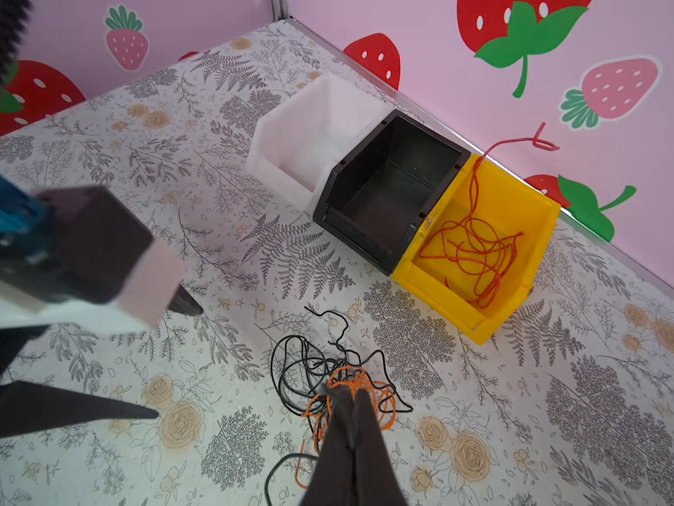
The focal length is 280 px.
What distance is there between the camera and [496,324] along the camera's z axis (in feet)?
0.94

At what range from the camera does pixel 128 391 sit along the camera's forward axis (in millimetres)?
305

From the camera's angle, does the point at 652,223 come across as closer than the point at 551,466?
No

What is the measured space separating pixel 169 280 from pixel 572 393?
0.40 m

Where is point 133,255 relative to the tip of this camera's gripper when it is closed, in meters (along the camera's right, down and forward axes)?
(-0.077, -0.047, 0.010)

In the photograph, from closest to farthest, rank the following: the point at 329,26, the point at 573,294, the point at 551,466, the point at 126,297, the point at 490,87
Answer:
the point at 126,297
the point at 551,466
the point at 573,294
the point at 490,87
the point at 329,26

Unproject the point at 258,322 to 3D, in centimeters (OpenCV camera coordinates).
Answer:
(-8.9, 7.5, 33.6)

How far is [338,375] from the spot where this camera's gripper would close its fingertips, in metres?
0.23

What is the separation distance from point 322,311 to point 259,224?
0.14m

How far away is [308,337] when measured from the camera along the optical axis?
12.95 inches

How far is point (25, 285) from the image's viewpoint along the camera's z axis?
0.306 ft

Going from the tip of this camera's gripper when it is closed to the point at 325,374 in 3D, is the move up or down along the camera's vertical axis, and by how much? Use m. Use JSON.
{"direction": "down", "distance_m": 0.075}

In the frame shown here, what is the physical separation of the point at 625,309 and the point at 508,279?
18.5 cm

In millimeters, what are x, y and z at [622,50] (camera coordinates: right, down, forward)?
(323, -214, 294)

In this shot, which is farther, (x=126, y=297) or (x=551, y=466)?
(x=551, y=466)

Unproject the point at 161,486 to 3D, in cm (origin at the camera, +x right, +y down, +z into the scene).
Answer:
(-15.7, 19.7, 27.2)

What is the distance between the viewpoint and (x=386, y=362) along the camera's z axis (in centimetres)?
31.8

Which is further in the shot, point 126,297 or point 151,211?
point 151,211

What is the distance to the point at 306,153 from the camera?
44.9 centimetres

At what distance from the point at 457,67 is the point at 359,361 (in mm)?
447

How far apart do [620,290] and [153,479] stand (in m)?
0.57

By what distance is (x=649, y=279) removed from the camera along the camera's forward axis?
37.0cm

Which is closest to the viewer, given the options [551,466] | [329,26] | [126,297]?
[126,297]

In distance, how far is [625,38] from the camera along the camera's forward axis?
0.29m

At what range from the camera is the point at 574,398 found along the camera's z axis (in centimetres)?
30.2

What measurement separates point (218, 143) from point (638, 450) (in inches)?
25.23

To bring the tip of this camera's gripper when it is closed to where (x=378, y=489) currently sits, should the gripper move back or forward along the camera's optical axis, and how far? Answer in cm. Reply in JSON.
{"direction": "back", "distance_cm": 3.6}
